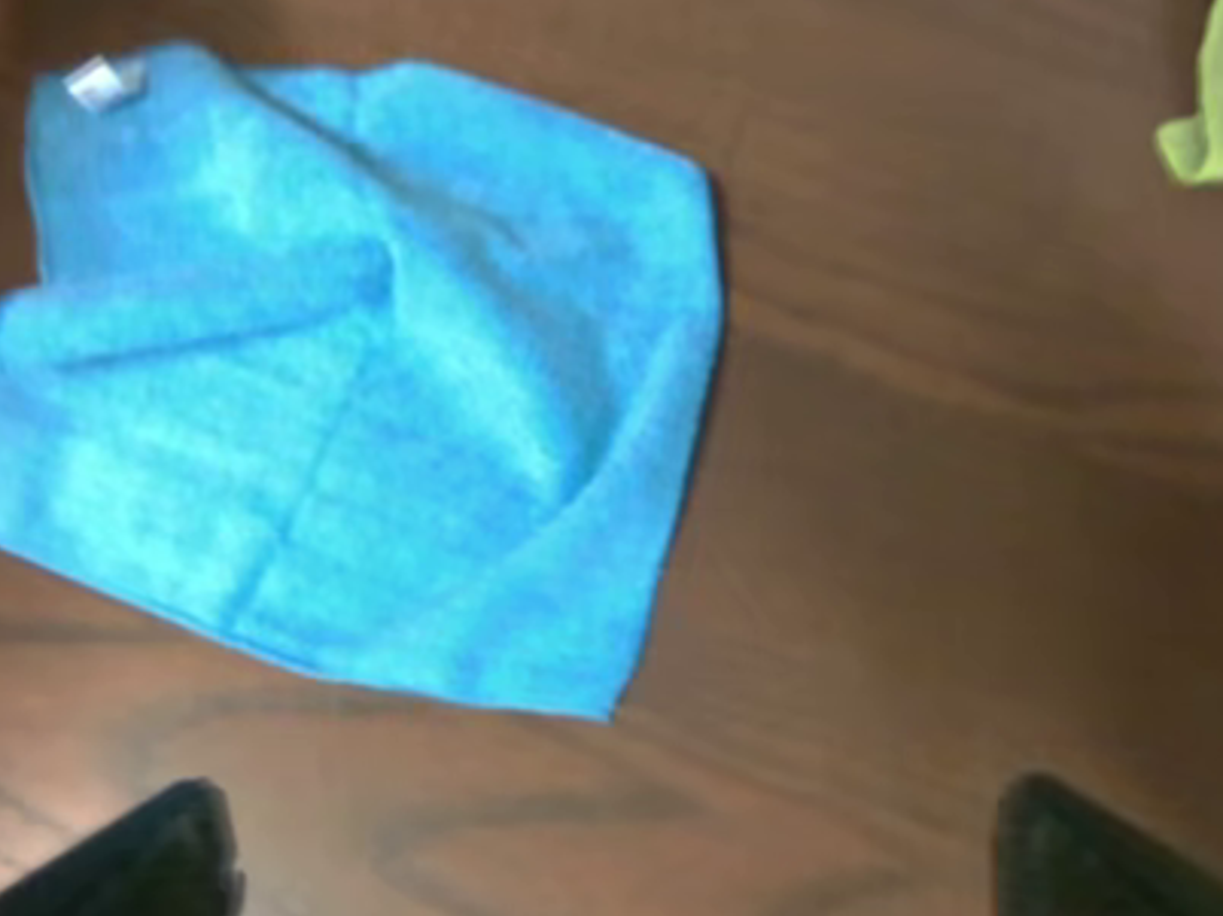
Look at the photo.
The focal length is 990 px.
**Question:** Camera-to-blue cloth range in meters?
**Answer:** 0.381 metres

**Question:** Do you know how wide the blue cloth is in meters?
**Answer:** 0.275 metres

